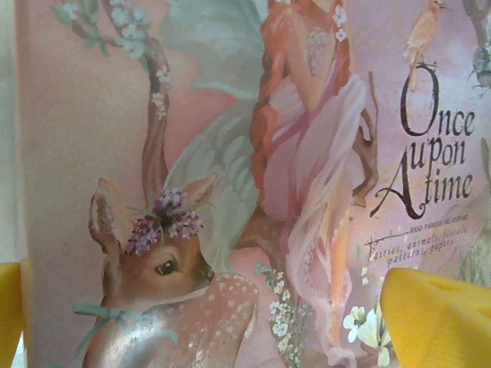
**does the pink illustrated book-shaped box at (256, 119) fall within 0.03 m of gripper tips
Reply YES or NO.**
NO

